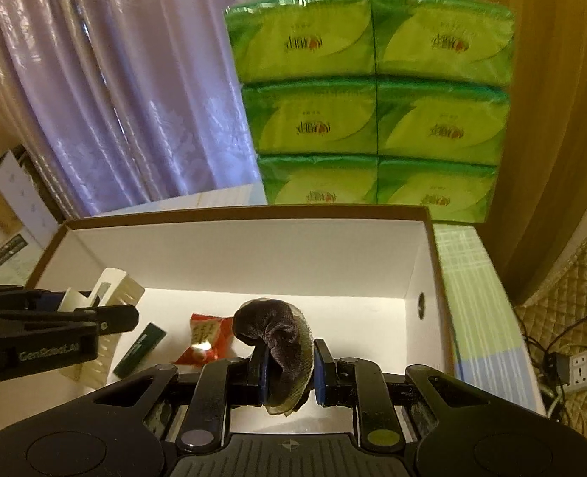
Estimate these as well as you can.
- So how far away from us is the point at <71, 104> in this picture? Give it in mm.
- About 980 mm
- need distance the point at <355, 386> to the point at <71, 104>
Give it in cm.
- About 142.2 cm
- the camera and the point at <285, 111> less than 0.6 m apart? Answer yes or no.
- Yes
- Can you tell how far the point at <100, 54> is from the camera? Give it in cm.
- About 86.8 cm
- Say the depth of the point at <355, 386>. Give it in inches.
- About 3.0 in
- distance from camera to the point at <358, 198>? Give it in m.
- About 0.343 m
